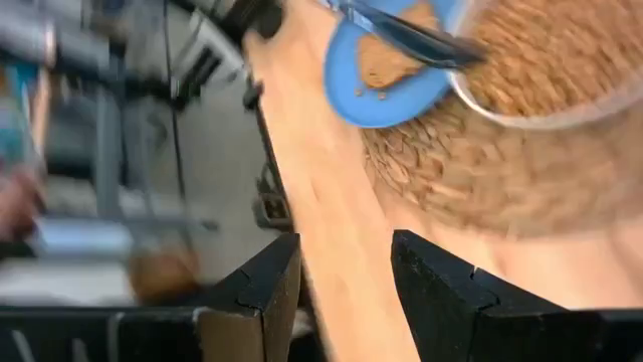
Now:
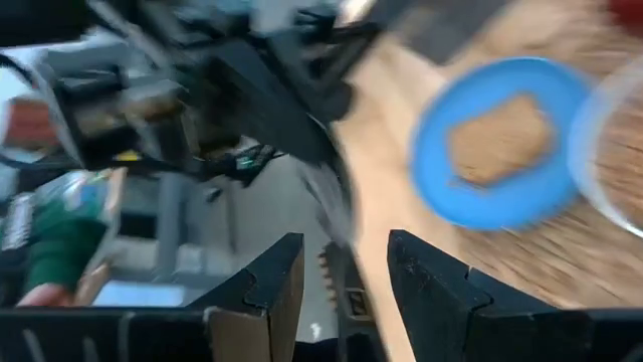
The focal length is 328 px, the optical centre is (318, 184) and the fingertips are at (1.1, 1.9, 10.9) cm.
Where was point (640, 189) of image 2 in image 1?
[494, 78]
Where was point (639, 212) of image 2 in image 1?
[491, 101]
